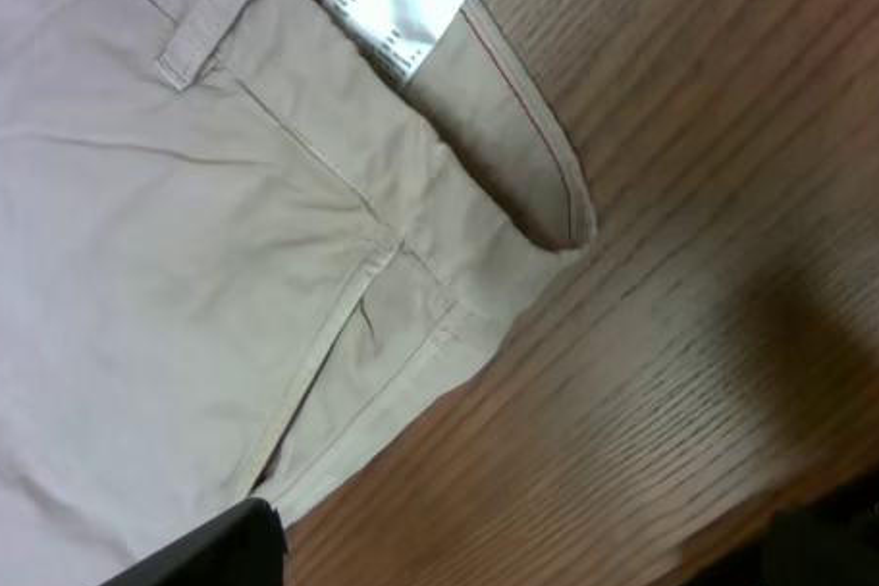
Along the line the hand is pointing, how far ahead of the fingertips does the fabric @ 226,268 lie? -> The gripper's remaining advance to be level with the fabric @ 226,268 is 16.2 cm.
For the waistband @ 278,45, what's the left/right correction for the gripper? -> To be in line with the waistband @ 278,45, the fingertips should slide 8.6 cm to the left.
Compute the lateral displacement of the fabric @ 226,268 from the center of the fingertips. -> Taken left-right from the claw, the fabric @ 226,268 is located 12.0 cm to the left.
how far is the waistband @ 278,45 off the gripper line vertically in the hand cam -> To line the gripper up with the waistband @ 278,45 in its own frame, it must move 6.4 cm up.
